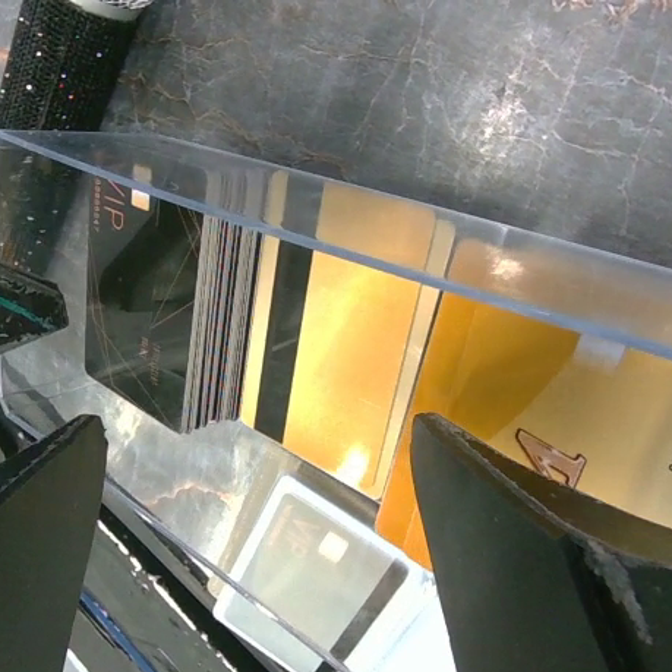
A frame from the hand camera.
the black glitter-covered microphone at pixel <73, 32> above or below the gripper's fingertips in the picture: above
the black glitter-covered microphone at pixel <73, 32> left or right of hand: left
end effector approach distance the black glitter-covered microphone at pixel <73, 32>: 5.4 in
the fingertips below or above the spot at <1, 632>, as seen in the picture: above
